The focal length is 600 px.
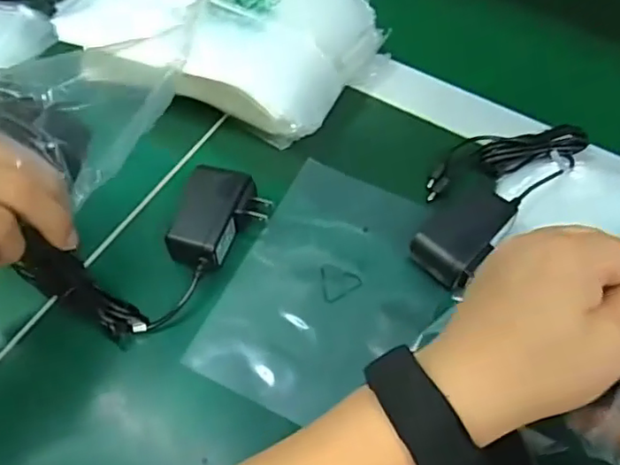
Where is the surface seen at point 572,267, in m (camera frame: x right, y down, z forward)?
(0.101, 0.014, 0.230)

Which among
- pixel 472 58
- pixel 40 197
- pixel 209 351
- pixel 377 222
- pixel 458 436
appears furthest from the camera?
pixel 472 58

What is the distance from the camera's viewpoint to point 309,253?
42.6 cm

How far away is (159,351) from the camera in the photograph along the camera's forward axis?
37.8cm

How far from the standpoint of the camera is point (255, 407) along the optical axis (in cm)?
35.9

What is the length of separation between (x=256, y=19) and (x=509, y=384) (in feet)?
1.136

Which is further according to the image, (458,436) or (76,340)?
(76,340)

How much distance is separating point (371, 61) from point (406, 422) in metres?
0.369

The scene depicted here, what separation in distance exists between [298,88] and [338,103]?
0.051 m

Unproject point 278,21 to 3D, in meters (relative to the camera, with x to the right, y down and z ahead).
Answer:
(-0.025, -0.165, 0.468)

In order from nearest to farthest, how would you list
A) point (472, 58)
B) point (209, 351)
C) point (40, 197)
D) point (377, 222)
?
point (40, 197)
point (209, 351)
point (377, 222)
point (472, 58)

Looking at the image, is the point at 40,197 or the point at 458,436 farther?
the point at 40,197

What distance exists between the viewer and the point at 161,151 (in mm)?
482

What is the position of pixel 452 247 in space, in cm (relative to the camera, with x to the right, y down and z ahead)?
(9.9, 1.0, 41.8)

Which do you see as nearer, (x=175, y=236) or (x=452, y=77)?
(x=175, y=236)

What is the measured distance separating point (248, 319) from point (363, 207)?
12.5 cm

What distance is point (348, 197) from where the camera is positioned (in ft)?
1.492

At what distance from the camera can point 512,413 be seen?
0.230 meters

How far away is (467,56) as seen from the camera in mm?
1036

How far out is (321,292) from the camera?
411mm

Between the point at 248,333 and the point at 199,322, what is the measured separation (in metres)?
0.032

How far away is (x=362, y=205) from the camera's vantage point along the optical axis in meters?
0.452

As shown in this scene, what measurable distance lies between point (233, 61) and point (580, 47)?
1.986 ft
